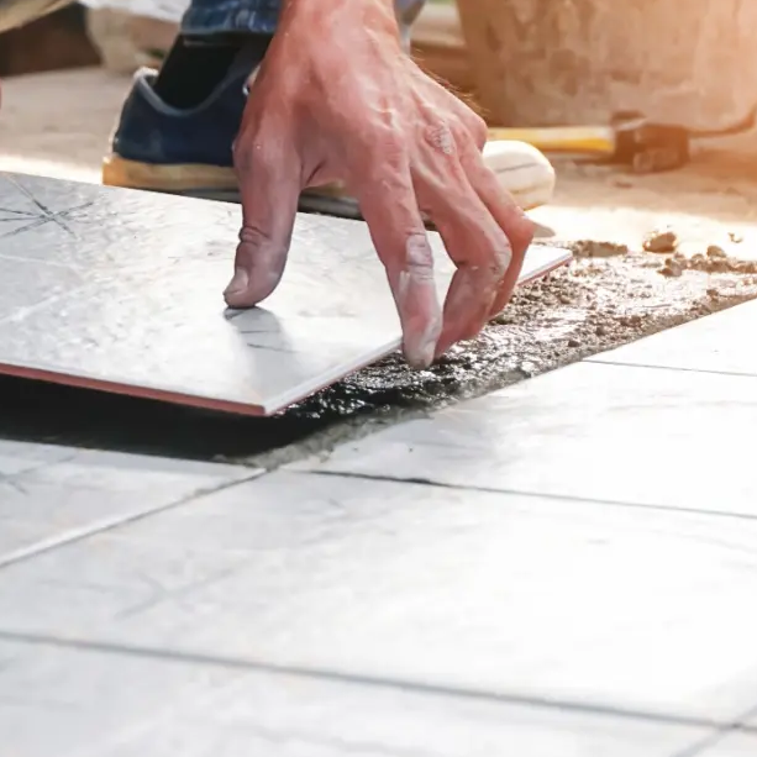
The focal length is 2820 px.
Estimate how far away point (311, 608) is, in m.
0.99
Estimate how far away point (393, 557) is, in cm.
102.8
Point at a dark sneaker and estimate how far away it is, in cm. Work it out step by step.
Pixel: (210, 150)
Opposite edges: (116, 136), (552, 180)
Apparent size = sqrt((552 - 116)^2 + (180 - 136)^2) = 438 px
Actual size ≈ 26.1 cm
Distance = focal length * actual size / apparent size = 2820 * 26.1 / 438 = 168.0 cm
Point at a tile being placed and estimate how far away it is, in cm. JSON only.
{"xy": [73, 292], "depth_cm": 122.7}
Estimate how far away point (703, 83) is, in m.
2.13
